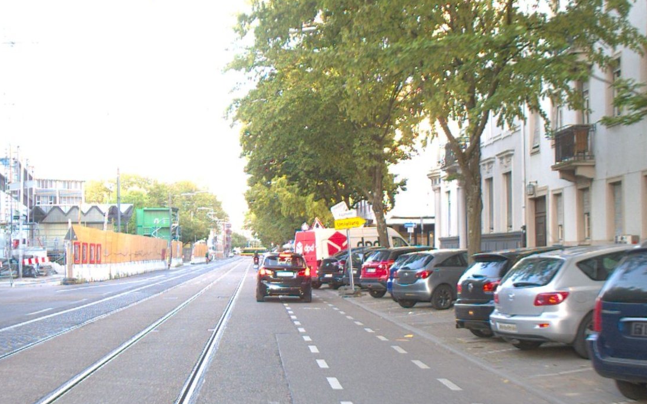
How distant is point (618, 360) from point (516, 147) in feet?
92.4

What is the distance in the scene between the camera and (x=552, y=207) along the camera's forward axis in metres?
32.3

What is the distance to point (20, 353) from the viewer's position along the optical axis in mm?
14598

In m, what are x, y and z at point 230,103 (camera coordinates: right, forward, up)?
(-3.43, 35.09, 3.47)

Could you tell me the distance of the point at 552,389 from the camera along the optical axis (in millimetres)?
10668

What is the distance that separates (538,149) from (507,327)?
20.9 meters

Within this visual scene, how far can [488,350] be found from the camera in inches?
574

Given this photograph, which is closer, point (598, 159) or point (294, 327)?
point (294, 327)

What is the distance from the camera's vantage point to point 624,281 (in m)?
9.27

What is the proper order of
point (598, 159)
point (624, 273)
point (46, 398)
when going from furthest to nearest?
point (598, 159)
point (46, 398)
point (624, 273)

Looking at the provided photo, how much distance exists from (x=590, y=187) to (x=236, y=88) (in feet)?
47.3

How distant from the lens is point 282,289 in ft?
98.5

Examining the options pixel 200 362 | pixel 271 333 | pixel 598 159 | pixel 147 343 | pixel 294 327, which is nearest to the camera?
pixel 200 362

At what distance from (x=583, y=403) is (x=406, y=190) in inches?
1851

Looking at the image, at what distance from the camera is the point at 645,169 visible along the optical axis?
24524 mm

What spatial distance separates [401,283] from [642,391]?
51.3ft

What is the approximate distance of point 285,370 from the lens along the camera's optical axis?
1258 centimetres

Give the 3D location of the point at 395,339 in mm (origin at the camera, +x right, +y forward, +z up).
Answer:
(1280, 16962, -2343)

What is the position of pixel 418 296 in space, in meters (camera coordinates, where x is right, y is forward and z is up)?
(2.45, 24.78, -2.34)

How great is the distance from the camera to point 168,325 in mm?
20663

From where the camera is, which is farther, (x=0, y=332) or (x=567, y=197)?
(x=567, y=197)

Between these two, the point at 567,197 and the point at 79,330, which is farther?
the point at 567,197

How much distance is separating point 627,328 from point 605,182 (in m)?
19.1
